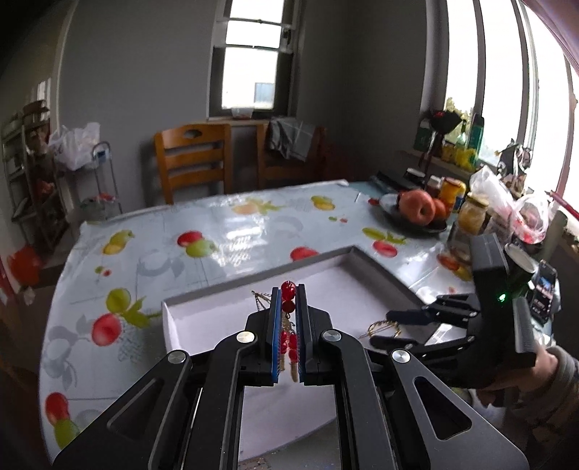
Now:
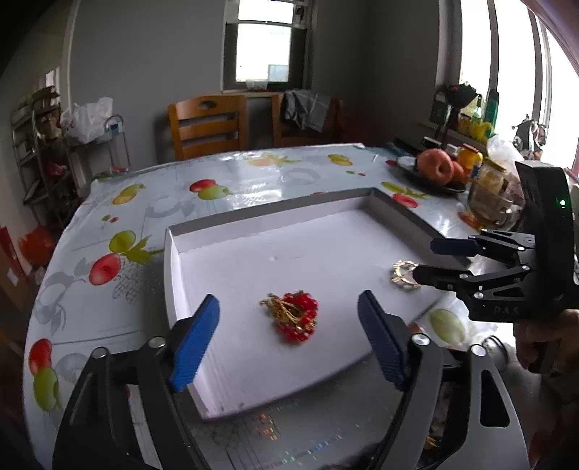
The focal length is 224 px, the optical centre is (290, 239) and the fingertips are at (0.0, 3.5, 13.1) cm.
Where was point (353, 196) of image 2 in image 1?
[333, 255]
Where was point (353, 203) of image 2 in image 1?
[334, 261]
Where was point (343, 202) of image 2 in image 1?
[324, 262]
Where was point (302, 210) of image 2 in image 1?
[285, 274]
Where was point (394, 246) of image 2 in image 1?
[370, 304]
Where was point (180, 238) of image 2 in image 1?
[174, 308]
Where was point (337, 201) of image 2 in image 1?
[318, 263]
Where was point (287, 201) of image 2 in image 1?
[271, 270]
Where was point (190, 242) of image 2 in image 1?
[184, 310]
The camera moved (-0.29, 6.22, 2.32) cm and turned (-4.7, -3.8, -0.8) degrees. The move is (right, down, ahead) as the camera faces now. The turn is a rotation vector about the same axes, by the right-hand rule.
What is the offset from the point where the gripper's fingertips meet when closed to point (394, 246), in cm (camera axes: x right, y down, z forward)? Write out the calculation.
Match in image 1: (370, 304)
Lens distortion: too large to triangulate
Estimated depth ~ 26.8 cm
Right of the camera ~ 13.5 cm
Down from the camera ~ 0.9 cm
From the fingertips = (right, down, depth) - fingertips = (13.5, 0.9, 26.8) - (0.0, 3.5, 13.1) = (13.5, -2.6, 13.7) cm
Is that point where the fingertips would close? no
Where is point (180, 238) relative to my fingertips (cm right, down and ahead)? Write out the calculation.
Match in image 1: (174, 308)
Lens distortion: too large to triangulate
Estimated depth ~ 22.6 cm
Right of the camera ~ -12.2 cm
Down from the camera ~ -0.1 cm
From the fingertips = (right, down, depth) - fingertips = (-12.2, -0.1, 22.6) - (0.0, 3.5, 13.1) = (-12.2, -3.6, 9.5) cm
Is that point where the fingertips would close? no
